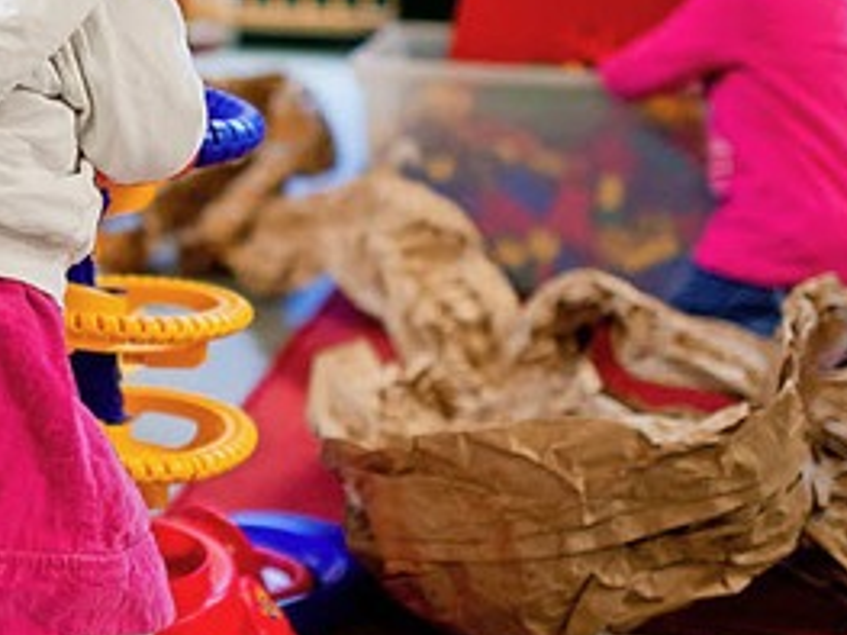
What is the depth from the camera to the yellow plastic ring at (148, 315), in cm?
105.3
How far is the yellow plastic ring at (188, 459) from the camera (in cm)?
114.4
